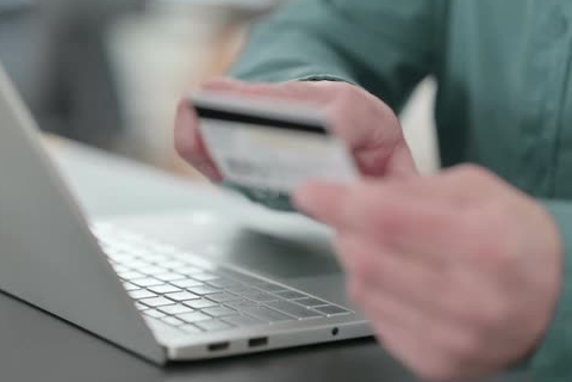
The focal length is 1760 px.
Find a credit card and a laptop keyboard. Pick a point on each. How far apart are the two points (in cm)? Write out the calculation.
Credit card: pixel (271, 146), depth ≈ 85.0 cm
Laptop keyboard: pixel (201, 289), depth ≈ 110.1 cm
Difference in the image plane ≈ 9.1 cm
Depth difference = 110.1 − 85.0 = 25.1 cm
Straight-line distance = √(difference in the image plane² + depth difference²) = √(9.1² + 25.1²) = 26.7 cm
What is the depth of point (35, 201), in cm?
95.5
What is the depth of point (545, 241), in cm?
84.1
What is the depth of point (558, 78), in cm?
131.9
